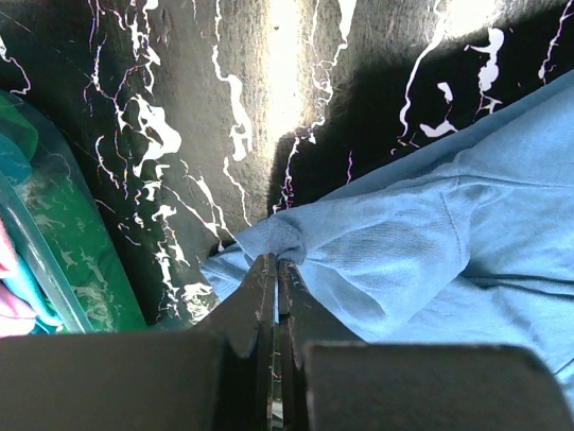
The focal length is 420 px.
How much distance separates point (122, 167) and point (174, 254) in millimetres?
78

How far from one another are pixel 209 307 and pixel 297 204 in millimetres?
138

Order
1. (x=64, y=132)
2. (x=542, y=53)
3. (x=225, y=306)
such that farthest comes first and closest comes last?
(x=64, y=132), (x=542, y=53), (x=225, y=306)

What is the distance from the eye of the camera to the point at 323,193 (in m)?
0.255

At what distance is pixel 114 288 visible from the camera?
331mm

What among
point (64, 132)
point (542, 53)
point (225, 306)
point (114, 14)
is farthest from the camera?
point (64, 132)

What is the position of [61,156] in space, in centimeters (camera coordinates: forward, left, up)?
(26.8, 14.8, 3.9)

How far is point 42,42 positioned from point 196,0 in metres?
0.099

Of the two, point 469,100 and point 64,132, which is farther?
point 64,132

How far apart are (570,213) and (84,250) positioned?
317 mm

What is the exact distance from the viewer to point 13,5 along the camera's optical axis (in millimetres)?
221

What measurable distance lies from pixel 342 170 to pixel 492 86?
0.290ft

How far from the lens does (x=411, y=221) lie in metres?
0.203

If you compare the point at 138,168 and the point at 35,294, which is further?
the point at 138,168

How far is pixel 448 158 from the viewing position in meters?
0.211

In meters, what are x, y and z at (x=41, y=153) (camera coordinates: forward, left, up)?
(0.255, 0.153, 0.039)

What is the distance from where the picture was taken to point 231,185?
0.870ft

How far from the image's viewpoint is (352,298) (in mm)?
223

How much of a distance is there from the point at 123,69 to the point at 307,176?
0.399 ft

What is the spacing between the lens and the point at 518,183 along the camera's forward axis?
0.201m

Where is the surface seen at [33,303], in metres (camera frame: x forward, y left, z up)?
(0.237, 0.146, -0.051)

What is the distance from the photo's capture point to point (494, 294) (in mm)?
243

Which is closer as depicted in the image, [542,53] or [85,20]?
[542,53]
